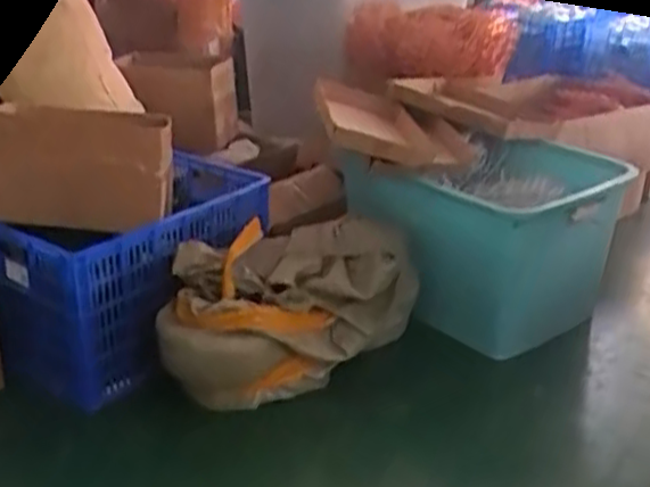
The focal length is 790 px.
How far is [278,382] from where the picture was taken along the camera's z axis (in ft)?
5.489

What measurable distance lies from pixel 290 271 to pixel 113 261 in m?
0.432

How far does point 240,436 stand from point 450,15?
154.5cm

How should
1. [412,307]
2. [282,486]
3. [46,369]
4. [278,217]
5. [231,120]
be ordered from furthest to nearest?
[231,120]
[278,217]
[412,307]
[46,369]
[282,486]

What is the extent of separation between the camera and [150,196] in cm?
170.7

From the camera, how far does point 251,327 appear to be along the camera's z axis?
1.617 meters

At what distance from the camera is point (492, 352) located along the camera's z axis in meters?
1.889

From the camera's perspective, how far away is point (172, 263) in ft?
5.618

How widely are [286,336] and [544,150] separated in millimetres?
953

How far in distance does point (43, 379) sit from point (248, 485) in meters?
0.511

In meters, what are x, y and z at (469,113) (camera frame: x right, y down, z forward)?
(0.348, -0.314, 1.900)

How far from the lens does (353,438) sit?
1556 mm

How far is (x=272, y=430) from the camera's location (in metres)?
1.598

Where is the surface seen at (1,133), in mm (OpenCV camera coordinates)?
(-687, -234, 1698)

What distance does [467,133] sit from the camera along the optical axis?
6.576 ft

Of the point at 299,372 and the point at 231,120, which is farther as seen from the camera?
the point at 231,120

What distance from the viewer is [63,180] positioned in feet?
5.553

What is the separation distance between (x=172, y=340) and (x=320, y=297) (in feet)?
1.099

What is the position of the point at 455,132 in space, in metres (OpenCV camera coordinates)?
(0.340, -0.288, 2.047)

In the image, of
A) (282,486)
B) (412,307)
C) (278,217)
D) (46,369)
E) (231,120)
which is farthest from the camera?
(231,120)

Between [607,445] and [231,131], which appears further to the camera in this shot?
[231,131]

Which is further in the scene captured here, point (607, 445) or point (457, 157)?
point (457, 157)

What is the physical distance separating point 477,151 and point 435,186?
216mm
